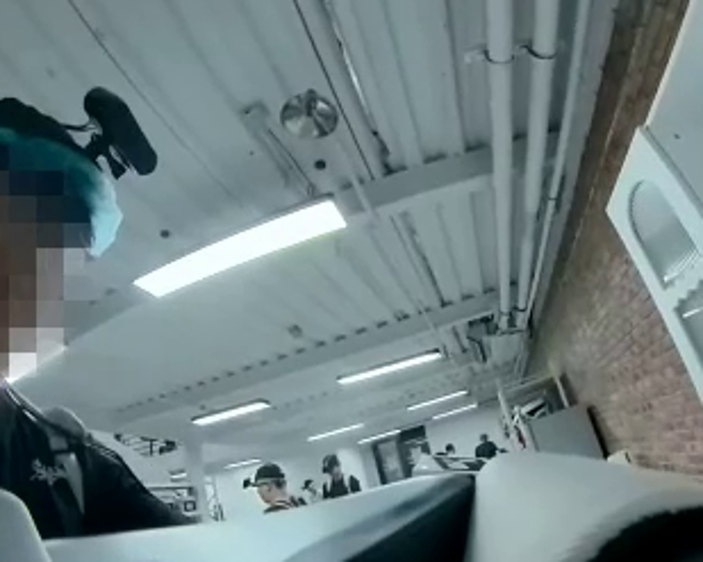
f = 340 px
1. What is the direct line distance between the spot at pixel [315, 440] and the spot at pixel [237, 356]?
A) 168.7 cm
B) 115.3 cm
A)
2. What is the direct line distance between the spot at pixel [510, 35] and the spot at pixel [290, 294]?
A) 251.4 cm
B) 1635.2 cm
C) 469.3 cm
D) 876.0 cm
A)
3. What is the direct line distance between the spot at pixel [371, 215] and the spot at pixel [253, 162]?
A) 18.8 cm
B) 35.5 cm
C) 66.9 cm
C)
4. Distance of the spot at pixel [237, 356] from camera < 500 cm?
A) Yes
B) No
A)
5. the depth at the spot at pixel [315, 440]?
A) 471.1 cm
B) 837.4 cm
A)
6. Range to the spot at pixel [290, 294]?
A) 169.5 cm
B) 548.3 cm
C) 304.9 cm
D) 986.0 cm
C)
